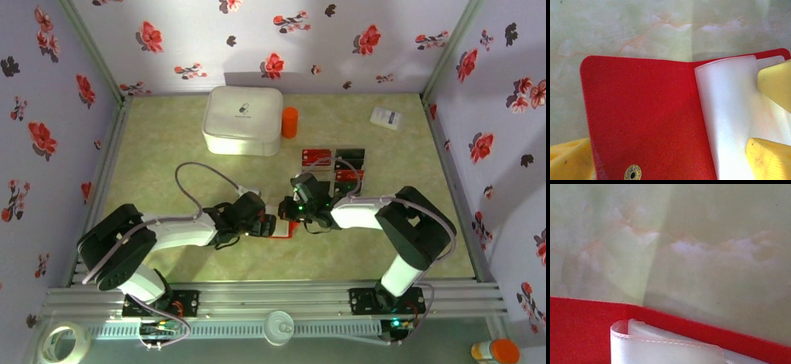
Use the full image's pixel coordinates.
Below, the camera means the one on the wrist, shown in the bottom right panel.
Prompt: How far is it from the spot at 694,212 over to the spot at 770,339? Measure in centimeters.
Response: About 5.3 cm

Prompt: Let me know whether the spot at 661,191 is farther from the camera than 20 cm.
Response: No

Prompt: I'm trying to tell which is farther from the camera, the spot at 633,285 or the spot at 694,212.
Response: The spot at 633,285

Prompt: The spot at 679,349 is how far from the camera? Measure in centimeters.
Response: About 9.9 cm

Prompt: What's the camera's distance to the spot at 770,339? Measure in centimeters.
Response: About 8.7 cm

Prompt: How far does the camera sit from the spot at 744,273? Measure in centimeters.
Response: About 9.3 cm

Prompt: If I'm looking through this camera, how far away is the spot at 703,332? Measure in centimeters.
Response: About 10.2 cm

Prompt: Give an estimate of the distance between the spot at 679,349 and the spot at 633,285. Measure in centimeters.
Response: About 4.2 cm

